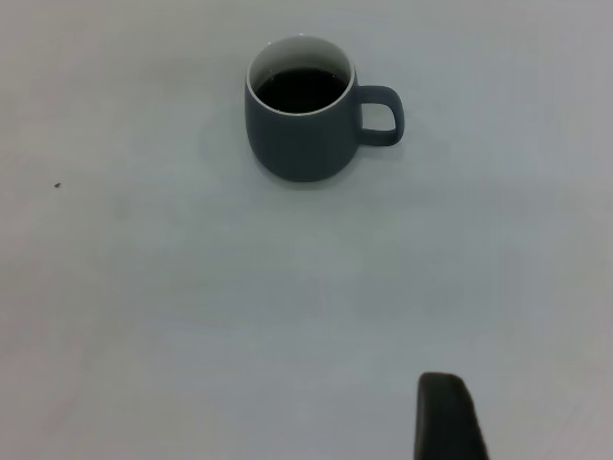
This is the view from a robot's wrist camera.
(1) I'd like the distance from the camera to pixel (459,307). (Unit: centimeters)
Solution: 50.3cm
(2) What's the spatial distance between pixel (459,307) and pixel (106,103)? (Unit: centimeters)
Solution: 34.9cm
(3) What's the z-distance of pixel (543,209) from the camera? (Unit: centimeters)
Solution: 54.4cm
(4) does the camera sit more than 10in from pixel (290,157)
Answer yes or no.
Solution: yes
